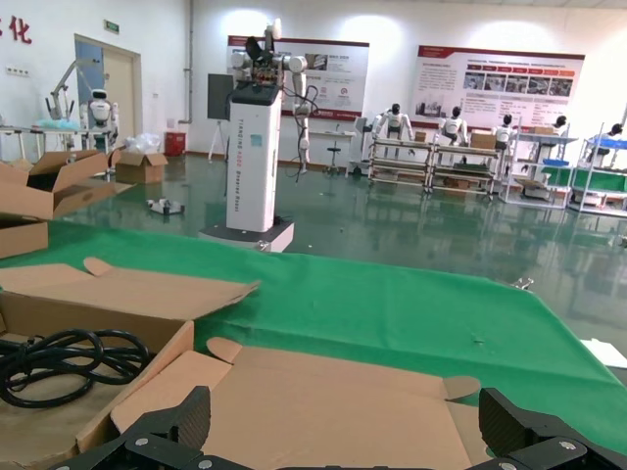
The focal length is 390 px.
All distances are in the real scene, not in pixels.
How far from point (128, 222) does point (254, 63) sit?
195.7 cm

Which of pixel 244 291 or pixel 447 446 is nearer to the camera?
pixel 447 446

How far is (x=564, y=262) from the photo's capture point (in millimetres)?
3596

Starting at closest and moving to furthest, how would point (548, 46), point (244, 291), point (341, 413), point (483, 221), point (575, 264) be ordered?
point (341, 413) → point (244, 291) → point (575, 264) → point (483, 221) → point (548, 46)

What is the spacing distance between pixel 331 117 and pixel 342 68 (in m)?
0.811

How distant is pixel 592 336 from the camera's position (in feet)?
7.682

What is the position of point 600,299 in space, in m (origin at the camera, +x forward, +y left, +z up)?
(2.884, -2.162, -0.470)

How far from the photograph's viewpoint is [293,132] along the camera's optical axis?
6463 millimetres

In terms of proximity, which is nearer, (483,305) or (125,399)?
(125,399)

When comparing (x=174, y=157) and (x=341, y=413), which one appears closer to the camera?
(x=341, y=413)

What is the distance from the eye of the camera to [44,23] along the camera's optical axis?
4.720 metres

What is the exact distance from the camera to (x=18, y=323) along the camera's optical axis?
0.459 meters

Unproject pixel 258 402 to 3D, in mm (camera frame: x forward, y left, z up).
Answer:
(377, 57, -163)

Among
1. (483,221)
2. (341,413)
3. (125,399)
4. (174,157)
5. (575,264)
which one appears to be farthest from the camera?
(174,157)

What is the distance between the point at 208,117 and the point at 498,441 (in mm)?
7480

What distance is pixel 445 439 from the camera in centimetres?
35.8

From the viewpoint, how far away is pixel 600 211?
18.050ft

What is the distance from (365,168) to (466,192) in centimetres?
170.5

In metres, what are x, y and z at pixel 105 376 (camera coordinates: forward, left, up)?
(0.382, 0.212, -0.140)

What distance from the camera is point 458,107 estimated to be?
245.45 inches

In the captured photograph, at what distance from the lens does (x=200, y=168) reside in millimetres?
6391

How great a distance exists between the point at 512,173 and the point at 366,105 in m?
2.609

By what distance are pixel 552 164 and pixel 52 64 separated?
7036mm
